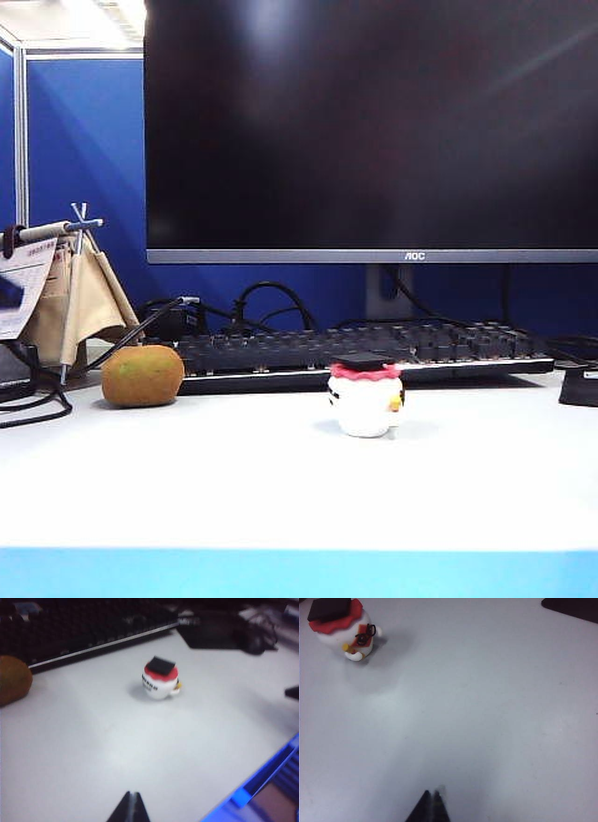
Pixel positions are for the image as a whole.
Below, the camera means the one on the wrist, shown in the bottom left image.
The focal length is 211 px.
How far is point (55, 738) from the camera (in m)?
0.254
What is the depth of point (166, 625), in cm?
50.1
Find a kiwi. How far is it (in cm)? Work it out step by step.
Pixel: (14, 680)
Endpoints: (16, 658), (16, 700)
Span in pixels = 700 - 658 = 42 px
Actual span ≈ 5.7 cm
Distance from the camera = focal length * actual span / span in pixels = 211 * 5.7 / 42 = 28.6 cm
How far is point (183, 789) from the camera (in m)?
0.225
